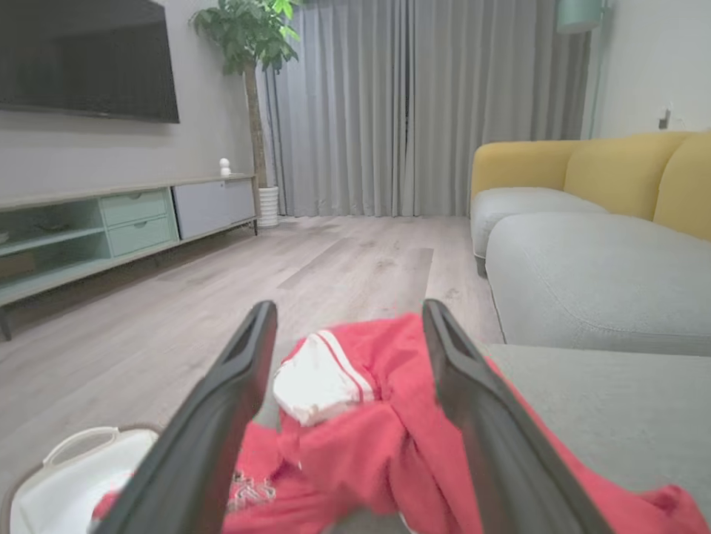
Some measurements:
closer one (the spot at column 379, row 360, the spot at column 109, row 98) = The spot at column 379, row 360
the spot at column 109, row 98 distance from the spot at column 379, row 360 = 238 cm
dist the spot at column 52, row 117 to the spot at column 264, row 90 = 235 cm
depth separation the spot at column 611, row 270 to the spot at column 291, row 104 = 301 cm
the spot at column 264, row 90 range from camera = 376 cm
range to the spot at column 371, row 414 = 22 cm
